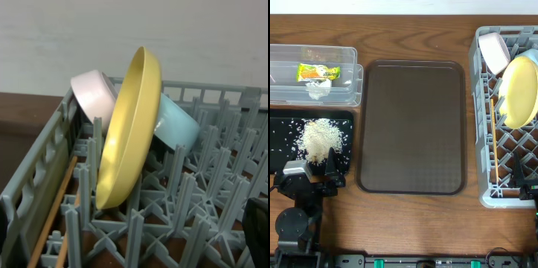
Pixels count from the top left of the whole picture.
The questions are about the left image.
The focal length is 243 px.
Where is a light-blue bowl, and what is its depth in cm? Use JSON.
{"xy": [177, 122], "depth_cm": 32.0}
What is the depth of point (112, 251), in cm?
25.0
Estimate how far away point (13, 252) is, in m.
0.20
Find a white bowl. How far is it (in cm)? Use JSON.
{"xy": [94, 94], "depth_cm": 36.4}
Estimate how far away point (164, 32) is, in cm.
53.6
